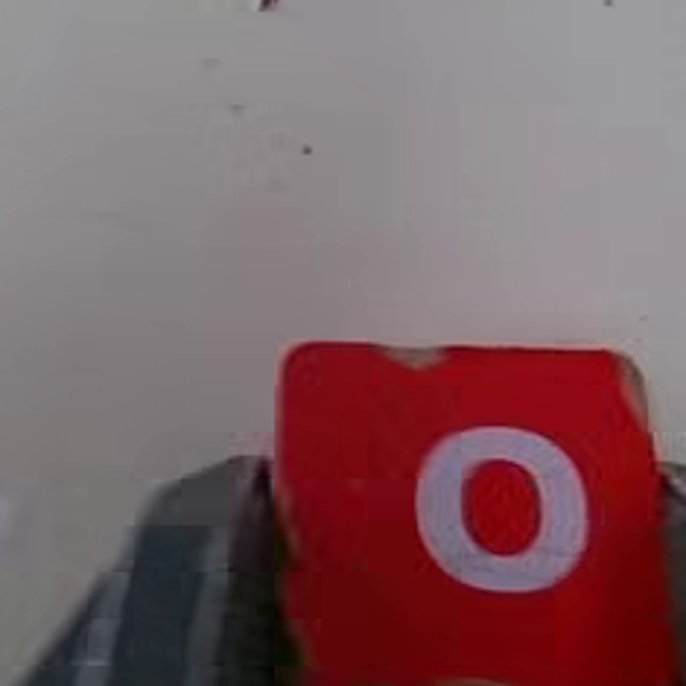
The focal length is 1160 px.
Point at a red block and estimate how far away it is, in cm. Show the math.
Position in the image: (471, 491)
Edges: (287, 532), (661, 532)
Span in the image = 661 - 287 = 374 px
Real span ≈ 3.1 cm
Distance from the camera = focal length * real span / span in the image = 1160 * 3.1 / 374 = 9.6 cm
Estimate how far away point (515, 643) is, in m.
0.091
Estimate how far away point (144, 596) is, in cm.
7.7
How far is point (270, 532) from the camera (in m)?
0.095
